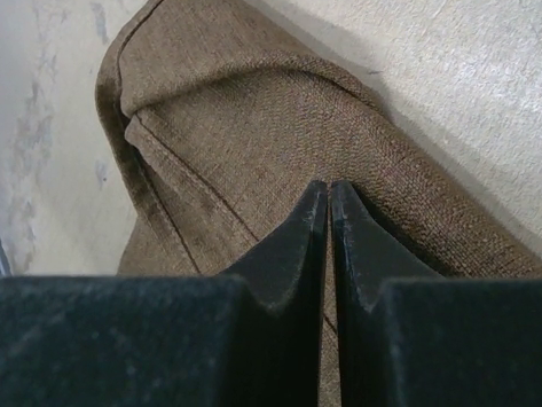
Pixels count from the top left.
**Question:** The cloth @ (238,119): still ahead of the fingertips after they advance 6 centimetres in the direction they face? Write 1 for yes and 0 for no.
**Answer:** 0

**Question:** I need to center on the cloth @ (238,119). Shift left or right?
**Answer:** left

